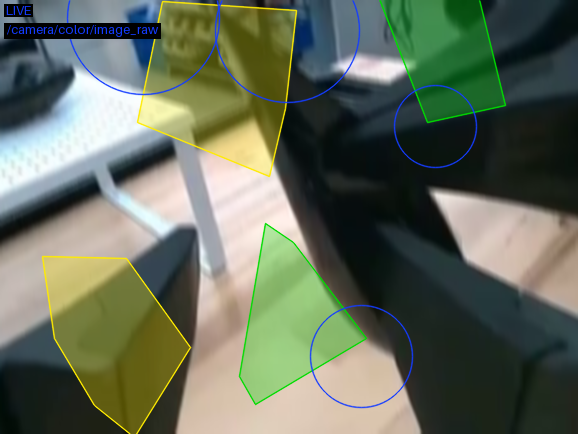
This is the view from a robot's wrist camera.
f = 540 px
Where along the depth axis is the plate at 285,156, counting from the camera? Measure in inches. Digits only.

4.5

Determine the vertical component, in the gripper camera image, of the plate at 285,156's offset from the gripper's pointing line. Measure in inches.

up 0.7

